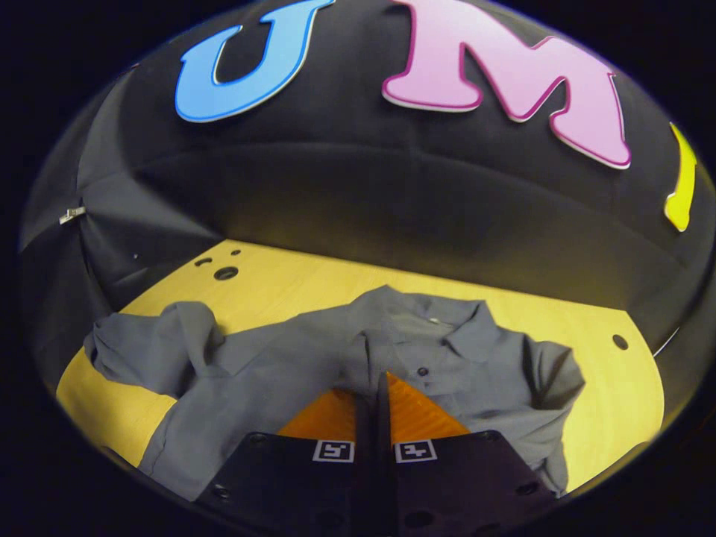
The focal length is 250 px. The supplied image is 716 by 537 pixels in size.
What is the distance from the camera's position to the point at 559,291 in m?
0.363

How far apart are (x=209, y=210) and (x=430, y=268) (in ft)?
1.577

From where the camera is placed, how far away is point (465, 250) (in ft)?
1.222

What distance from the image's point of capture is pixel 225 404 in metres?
0.192

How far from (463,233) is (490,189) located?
9.3 centimetres

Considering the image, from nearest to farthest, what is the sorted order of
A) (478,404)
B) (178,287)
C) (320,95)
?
(478,404) → (320,95) → (178,287)

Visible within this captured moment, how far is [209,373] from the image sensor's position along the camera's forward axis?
219 millimetres

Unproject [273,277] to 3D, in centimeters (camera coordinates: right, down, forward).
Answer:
(-15.8, 1.9, 42.6)

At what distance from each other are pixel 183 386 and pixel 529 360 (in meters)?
0.430

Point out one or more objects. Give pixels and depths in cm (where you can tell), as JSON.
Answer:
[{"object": "table", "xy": [309, 280], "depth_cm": 42.4}, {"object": "booth wall", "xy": [369, 194], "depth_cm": 34.6}, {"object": "garment", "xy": [339, 358]}]

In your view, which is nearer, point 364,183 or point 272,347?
point 272,347

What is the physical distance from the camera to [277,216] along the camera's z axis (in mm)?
423

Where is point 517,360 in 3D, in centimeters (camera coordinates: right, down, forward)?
(21.0, 13.8, 24.5)

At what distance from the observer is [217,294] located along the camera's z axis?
1.238 ft

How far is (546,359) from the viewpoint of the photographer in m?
0.213

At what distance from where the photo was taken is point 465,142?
24.8 centimetres

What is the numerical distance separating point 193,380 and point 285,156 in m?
0.382

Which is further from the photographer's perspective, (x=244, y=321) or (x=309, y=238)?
(x=309, y=238)
